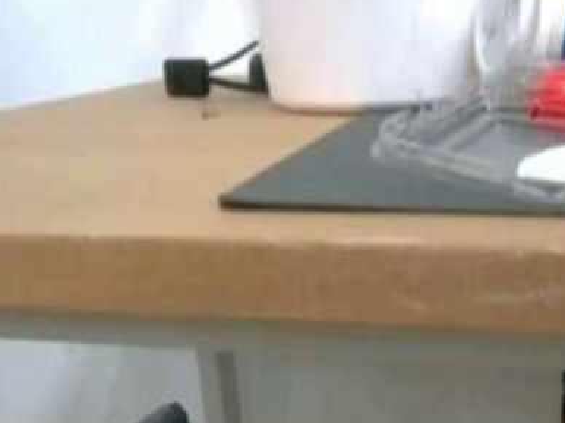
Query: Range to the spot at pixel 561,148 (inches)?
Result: 11.3 inches
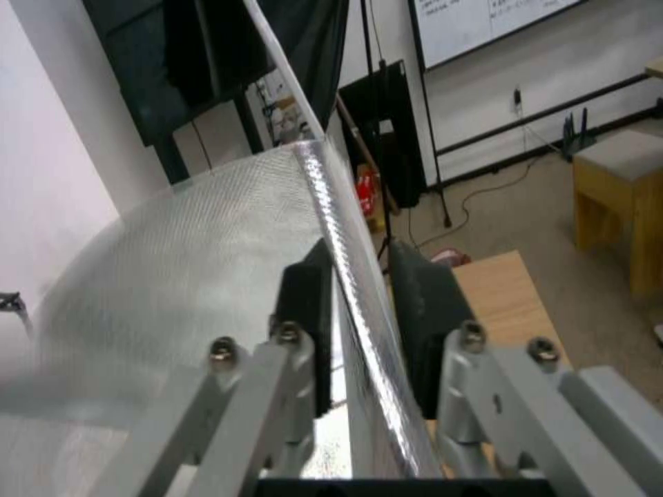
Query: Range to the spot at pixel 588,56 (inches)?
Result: 91.1 inches
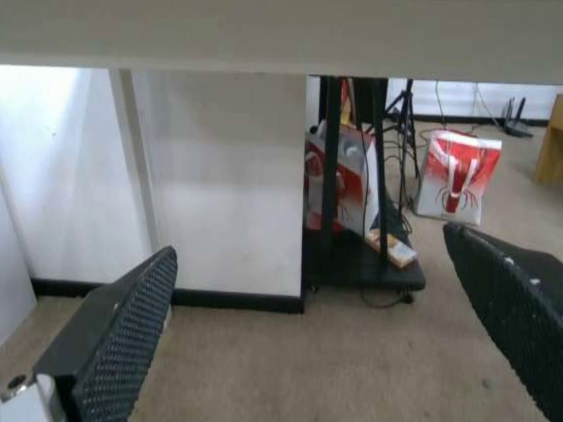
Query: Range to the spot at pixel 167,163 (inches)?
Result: 35.8 inches
